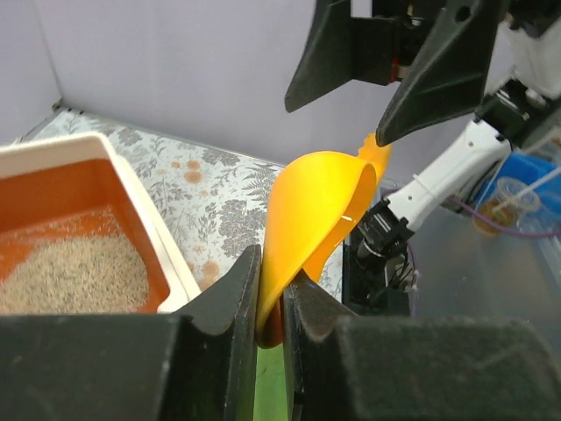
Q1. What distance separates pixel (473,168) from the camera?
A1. That's 19.8 inches.

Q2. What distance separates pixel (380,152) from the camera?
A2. That's 9.9 inches.

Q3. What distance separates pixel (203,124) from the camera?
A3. That's 33.4 inches.

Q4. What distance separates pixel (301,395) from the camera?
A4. That's 2.6 inches.

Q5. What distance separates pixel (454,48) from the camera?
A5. That's 7.8 inches.

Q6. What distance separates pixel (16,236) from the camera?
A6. That's 22.5 inches.

